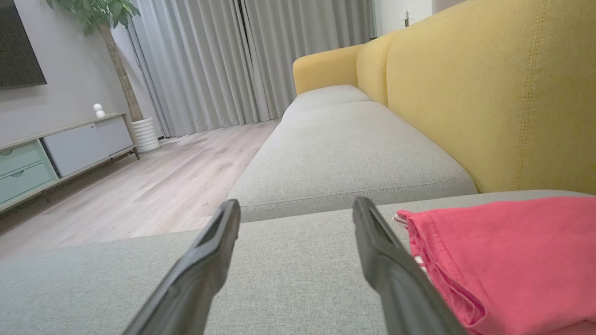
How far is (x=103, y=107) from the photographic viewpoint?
297.2 cm

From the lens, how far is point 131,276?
0.345m

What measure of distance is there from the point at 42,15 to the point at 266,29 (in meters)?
2.157

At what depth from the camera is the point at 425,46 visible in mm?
883

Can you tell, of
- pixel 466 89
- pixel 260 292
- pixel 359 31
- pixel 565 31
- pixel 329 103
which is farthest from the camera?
pixel 359 31

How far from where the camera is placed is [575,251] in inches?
7.60

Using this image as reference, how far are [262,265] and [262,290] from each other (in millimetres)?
41

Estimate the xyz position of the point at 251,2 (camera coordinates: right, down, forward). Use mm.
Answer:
(-543, -1921, 3371)

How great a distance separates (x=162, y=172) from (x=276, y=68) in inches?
78.66

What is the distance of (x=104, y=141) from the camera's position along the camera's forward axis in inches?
98.59

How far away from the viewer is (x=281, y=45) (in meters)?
3.498

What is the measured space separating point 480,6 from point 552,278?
2.085 ft

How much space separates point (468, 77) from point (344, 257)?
0.528 metres

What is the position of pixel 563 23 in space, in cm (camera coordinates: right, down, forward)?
(39.3, -21.3, 41.8)

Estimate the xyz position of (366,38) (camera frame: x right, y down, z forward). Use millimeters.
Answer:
(802, -1506, 3395)

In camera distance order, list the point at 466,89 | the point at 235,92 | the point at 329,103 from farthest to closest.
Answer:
the point at 235,92 > the point at 329,103 > the point at 466,89

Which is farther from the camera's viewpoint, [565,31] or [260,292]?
[565,31]

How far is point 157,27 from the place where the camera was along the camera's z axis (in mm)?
3541

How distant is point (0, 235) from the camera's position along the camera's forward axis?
1630mm

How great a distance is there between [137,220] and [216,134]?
2213mm

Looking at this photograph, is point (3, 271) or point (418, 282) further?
point (3, 271)

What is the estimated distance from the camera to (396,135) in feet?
2.611

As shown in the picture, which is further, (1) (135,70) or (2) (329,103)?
(1) (135,70)
